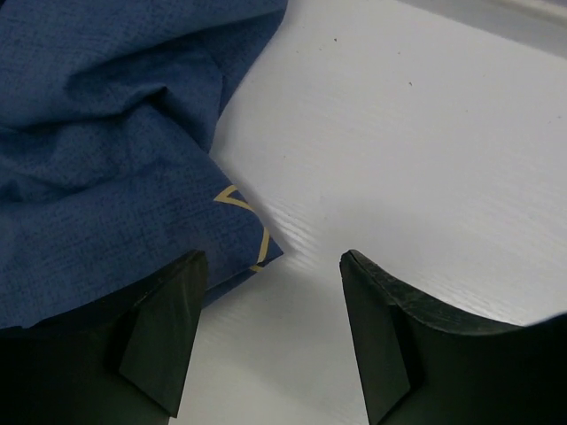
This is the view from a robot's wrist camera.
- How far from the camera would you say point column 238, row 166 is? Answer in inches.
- 8.9 inches
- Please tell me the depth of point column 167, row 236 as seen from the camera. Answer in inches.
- 6.8 inches
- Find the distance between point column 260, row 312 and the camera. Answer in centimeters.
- 21.3 centimeters
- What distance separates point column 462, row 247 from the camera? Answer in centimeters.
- 20.1 centimeters
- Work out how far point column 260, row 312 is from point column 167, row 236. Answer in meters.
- 0.077 meters
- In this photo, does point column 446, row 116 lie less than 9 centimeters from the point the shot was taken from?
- Nope
